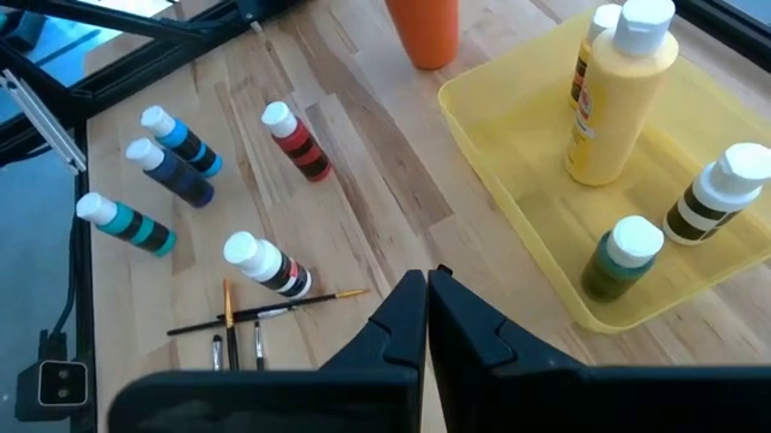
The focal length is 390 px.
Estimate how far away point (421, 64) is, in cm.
46.2
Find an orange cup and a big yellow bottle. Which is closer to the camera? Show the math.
Orange cup: at (424, 18), depth ~ 39.4 cm
Big yellow bottle: at (635, 48), depth ~ 23.4 cm
Compare the depths: 23.4 < 39.4
Closer to the camera: big yellow bottle
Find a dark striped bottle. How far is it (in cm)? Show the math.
Location: (116, 218)
Opposite edges: (118, 238), (132, 210)
Size in the image = sqrt((132 - 118)**2 + (238 - 210)**2) = 31 px
True size ~ 3.2 cm
Distance from the camera = focal length * true size / size in the image = 390 * 3.2 / 31 = 40.3 cm
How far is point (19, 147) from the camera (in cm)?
60.3
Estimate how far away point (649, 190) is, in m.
0.342
